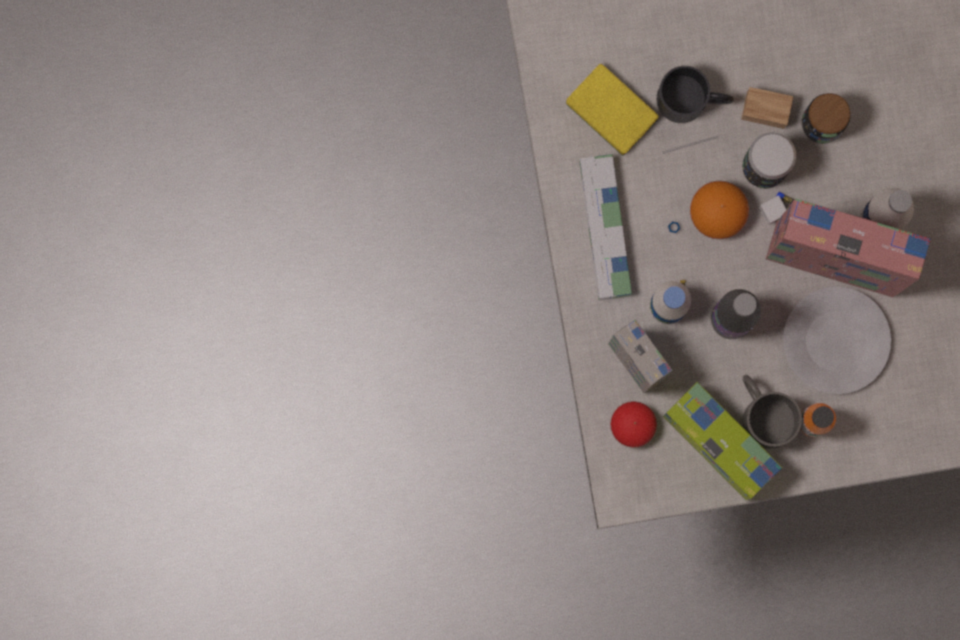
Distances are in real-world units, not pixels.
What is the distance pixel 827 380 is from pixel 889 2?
0.554 m

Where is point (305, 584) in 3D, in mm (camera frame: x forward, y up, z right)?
(5566, -432, -285)

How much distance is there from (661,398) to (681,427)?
10.7cm

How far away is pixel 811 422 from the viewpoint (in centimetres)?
474.1

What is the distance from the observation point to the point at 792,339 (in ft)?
15.904

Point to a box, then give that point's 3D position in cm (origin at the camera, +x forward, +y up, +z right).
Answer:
[722,441], at (475.4, -16.9, 33.8)

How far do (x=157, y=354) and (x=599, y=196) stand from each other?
1059 millimetres

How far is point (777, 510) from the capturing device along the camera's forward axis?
18.312 feet

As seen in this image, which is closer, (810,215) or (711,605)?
(810,215)

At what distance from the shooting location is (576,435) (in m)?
5.590

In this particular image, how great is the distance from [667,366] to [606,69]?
1.523 ft

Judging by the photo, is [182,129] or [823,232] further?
[182,129]

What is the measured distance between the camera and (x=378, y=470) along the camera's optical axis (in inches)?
219.79

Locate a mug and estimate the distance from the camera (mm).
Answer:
(770, 417), 4847 mm

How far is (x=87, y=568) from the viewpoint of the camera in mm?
5566

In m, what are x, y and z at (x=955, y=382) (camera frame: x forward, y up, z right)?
(4.857, -0.089, 0.677)

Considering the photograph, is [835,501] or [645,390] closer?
[645,390]

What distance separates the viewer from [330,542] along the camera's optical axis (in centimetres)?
557.2

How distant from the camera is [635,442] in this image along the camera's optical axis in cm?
479.7
